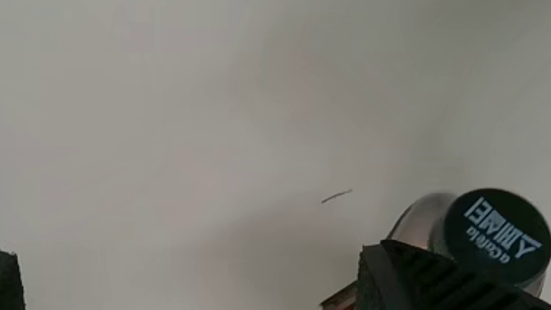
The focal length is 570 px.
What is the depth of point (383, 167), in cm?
39.5
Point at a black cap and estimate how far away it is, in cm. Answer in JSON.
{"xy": [496, 231], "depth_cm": 20.4}
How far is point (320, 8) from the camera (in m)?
0.448
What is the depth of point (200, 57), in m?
0.440
